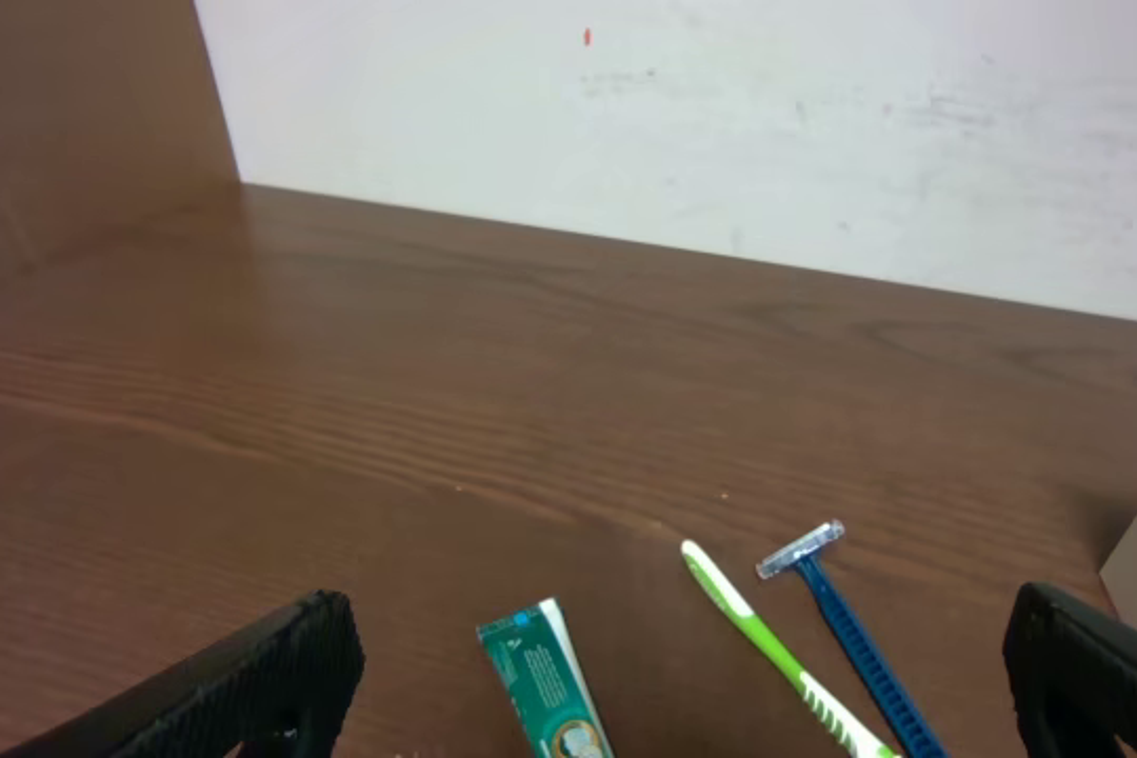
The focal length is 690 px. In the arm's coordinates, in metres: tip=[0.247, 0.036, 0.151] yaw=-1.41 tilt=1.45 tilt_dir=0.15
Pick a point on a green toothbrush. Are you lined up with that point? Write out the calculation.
Green toothbrush: at (845, 727)
Where the gripper would land if lowered straight down: below the picture
Offset right in the picture ≈ 0.081 m
Offset up in the picture ≈ 0.076 m
Picture right, in the arm's axes = (cos(yaw), sin(yaw)) = (cos(-1.41), sin(-1.41)) = (0.160, -0.987)
Picture up, in the arm's axes = (-sin(yaw), cos(yaw)) = (0.987, 0.160)
Move = offset right × picture right + offset up × picture up = 0.081 × (0.160, -0.987) + 0.076 × (0.987, 0.160) = (0.088, -0.068) m
New position = tip + move = (0.247, 0.036) + (0.088, -0.068) = (0.335, -0.032) m
Length of the move = √(0.088² + (-0.068)²) = 0.111 m
Lined up (within 0.02 m)? 0.111 ≥ 0.02, so no
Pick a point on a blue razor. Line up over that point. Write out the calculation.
Blue razor: at (906, 723)
Where the gripper would land if lowered straight down: below the picture
Offset right in the picture ≈ 0.106 m
Offset up in the picture ≈ 0.081 m
Picture right, in the arm's axes = (cos(yaw), sin(yaw)) = (cos(-1.41), sin(-1.41)) = (0.160, -0.987)
Picture up, in the arm's axes = (-sin(yaw), cos(yaw)) = (0.987, 0.160)
Move = offset right × picture right + offset up × picture up = 0.106 × (0.160, -0.987) + 0.081 × (0.987, 0.160) = (0.097, -0.092) m
New position = tip + move = (0.247, 0.036) + (0.097, -0.092) = (0.344, -0.056) m
Length of the move = √(0.097² + (-0.092)²) = 0.134 m
Lined up already (within 0.02 m)? 0.134 ≥ 0.02, so no
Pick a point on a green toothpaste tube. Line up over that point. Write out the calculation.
Green toothpaste tube: at (527, 643)
Where the gripper would land if lowered straight down: below the picture
Offset right in the picture ≈ -0.037 m
Offset up in the picture ≈ 0.104 m
Picture right, in the arm's axes = (cos(yaw), sin(yaw)) = (cos(-1.41), sin(-1.41)) = (0.160, -0.987)
Picture up, in the arm's axes = (-sin(yaw), cos(yaw)) = (0.987, 0.160)
Move = offset right × picture right + offset up × picture up = -0.037 × (0.160, -0.987) + 0.104 × (0.987, 0.160) = (0.097, 0.053) m
New position = tip + move = (0.247, 0.036) + (0.097, 0.053) = (0.344, 0.089) m
Length of the move = √(0.097² + 0.053²) = 0.111 m
Lined up already (within 0.02 m)? 0.111 ≥ 0.02, so no
